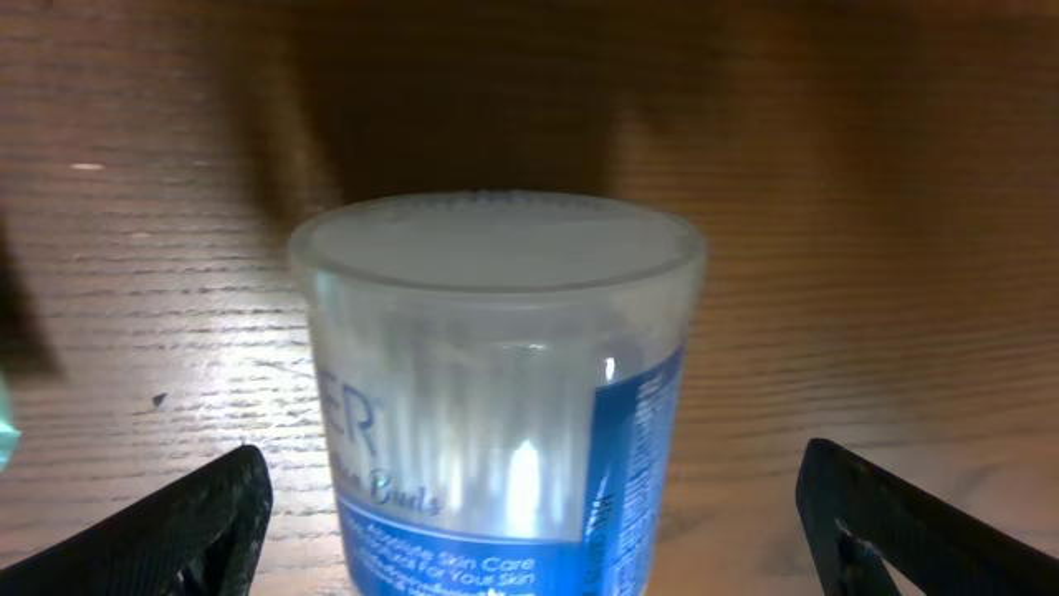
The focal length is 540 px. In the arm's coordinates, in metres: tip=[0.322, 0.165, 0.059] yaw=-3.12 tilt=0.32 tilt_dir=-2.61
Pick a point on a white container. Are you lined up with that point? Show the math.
White container: pixel (538, 411)
Where the gripper would land: (522, 491)
Error right in the image ≈ 0.002 m
Error up in the image ≈ 0.015 m
Image right, in the arm's axes = (cos(yaw), sin(yaw)) = (cos(-3.12), sin(-3.12)) = (-1.000, -0.022)
Image up, in the arm's axes = (-sin(yaw), cos(yaw)) = (0.022, -1.000)
Move = error right × image right + error up × image up = 0.002 × (-1.000, -0.022) + 0.015 × (0.022, -1.000) = (-0.002, -0.015) m
Target = tip + move = (0.322, 0.165) + (-0.002, -0.015) = (0.320, 0.150) m
Length of the move = √((-0.002)² + (-0.015)²) = 0.015 m
Lined up (within 0.02 m)? 0.015 < 0.02, so yes
